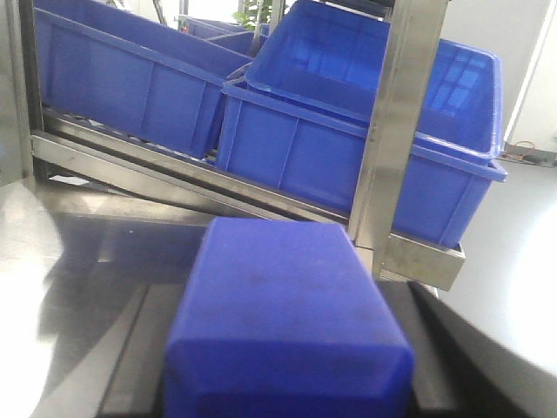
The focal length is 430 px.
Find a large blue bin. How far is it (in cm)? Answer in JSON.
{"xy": [285, 331], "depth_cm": 7.5}
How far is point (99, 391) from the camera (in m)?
0.07
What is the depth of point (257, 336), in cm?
7.3
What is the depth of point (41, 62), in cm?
79.4
